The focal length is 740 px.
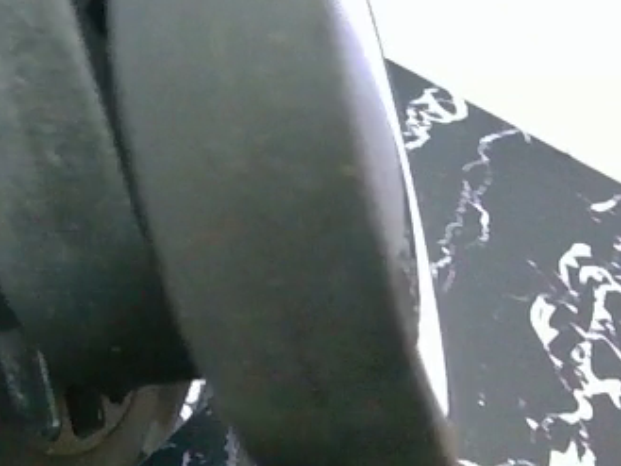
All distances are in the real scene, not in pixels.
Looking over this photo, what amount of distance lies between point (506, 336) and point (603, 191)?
0.463ft

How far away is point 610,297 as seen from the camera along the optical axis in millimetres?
364

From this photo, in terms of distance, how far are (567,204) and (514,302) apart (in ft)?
0.294

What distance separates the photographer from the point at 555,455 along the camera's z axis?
0.952 feet

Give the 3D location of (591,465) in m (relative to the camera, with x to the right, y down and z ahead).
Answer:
(0.111, 0.092, 0.292)

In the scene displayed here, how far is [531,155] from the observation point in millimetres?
429

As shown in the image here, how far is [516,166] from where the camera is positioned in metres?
0.417

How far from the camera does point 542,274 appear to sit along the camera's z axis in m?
0.362

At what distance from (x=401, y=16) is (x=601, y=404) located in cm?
24.6

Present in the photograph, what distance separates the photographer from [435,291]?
13.15 inches

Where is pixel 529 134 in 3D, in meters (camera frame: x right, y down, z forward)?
(0.127, -0.057, 0.443)

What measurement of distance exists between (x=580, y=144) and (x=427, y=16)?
0.375 feet

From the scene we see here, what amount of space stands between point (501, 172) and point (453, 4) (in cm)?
9.8

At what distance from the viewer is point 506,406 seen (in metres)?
0.300

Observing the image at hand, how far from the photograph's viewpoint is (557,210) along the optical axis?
0.401 m

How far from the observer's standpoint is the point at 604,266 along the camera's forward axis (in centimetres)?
37.9

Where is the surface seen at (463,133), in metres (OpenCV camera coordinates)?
(0.086, -0.056, 0.426)
